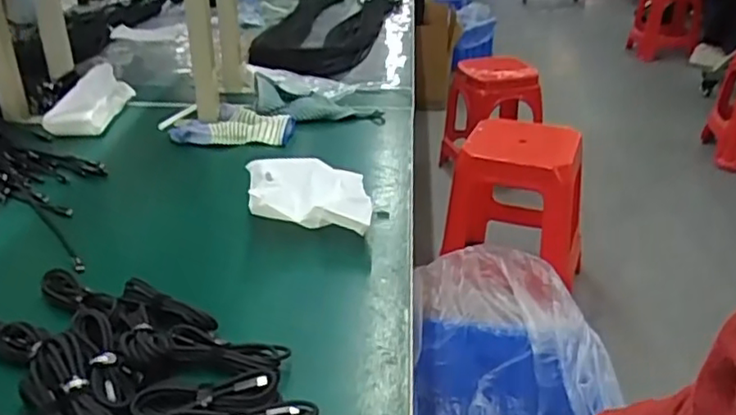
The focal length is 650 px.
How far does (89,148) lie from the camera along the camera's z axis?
102.2 centimetres

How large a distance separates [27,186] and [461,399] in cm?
105.6

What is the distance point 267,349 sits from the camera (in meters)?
0.566

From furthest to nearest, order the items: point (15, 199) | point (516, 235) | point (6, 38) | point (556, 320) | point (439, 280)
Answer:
point (516, 235), point (439, 280), point (556, 320), point (6, 38), point (15, 199)

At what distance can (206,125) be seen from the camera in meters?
1.027

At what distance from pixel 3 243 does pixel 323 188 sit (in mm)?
392

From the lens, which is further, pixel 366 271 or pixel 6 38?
pixel 6 38

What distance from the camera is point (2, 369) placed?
0.573m

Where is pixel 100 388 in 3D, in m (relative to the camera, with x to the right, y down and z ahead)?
(-0.214, 0.145, 0.521)

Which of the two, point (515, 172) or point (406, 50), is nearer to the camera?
point (406, 50)

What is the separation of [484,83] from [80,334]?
2231 millimetres

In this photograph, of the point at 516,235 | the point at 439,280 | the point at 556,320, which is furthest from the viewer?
the point at 516,235

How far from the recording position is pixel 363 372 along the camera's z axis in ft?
1.876

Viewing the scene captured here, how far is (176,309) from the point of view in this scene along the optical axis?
0.598 m

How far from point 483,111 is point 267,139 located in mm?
1828

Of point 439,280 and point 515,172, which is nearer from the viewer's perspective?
point 439,280

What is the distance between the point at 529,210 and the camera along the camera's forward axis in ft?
7.506

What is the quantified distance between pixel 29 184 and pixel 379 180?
18.79 inches

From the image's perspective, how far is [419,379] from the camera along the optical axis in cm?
148.7

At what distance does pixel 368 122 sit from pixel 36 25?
64.8cm

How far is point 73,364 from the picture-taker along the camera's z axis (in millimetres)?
516

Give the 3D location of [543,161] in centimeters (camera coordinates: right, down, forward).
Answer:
(49.0, -12.9, 181.6)

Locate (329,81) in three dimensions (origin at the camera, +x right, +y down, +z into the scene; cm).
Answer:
(-7.7, -24.9, 128.9)
